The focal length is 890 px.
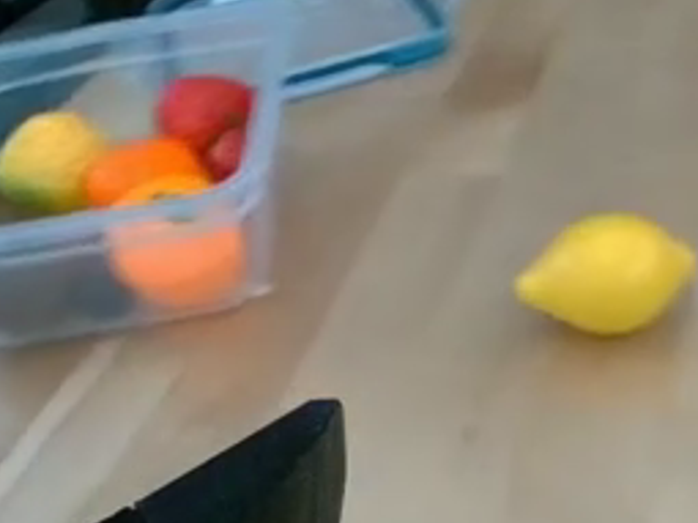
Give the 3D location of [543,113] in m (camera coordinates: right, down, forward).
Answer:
(0.099, -0.075, 0.442)

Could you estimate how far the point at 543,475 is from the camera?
276 millimetres

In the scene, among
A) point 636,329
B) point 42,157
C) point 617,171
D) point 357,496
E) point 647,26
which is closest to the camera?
point 357,496

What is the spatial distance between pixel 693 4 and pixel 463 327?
0.287m

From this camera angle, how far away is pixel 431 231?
0.387 metres

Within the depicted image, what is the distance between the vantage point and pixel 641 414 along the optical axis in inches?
11.23

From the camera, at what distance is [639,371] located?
300 mm

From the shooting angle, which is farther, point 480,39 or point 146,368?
point 480,39

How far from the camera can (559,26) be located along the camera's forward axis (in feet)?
1.680

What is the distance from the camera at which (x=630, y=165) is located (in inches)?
15.49

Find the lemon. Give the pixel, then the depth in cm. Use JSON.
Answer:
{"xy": [609, 275], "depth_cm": 29.6}

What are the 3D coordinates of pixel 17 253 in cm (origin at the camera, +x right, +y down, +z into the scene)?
(-11.6, -0.2, 33.6)

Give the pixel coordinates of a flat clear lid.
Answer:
(318, 6)

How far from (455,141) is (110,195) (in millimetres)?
162

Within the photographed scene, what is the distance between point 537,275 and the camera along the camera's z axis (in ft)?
1.024

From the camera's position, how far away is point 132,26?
1.535 ft

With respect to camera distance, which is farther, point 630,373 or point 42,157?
point 42,157

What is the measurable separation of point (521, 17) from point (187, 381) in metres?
0.310

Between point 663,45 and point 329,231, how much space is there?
220 millimetres
